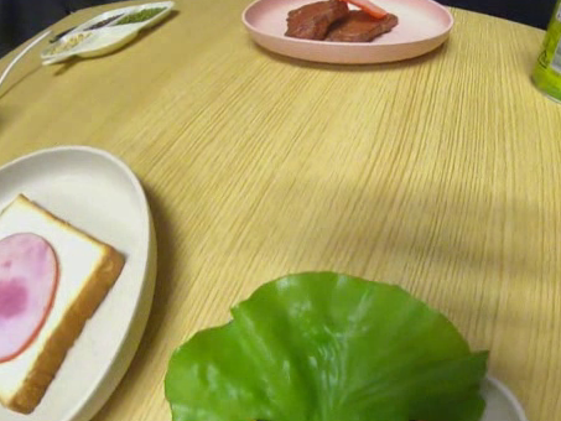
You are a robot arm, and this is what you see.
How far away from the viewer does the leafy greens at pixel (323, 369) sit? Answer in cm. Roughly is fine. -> 14
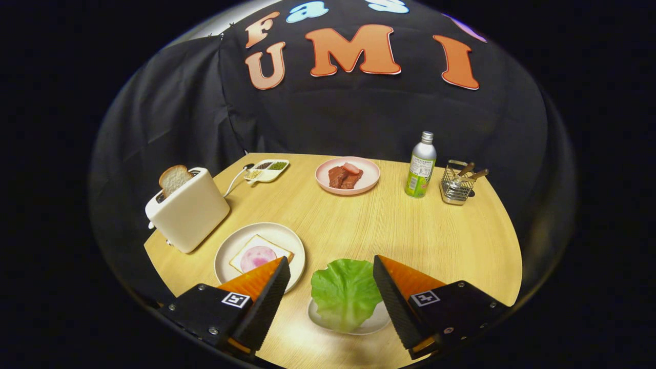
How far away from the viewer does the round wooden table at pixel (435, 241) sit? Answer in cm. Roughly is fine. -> 29
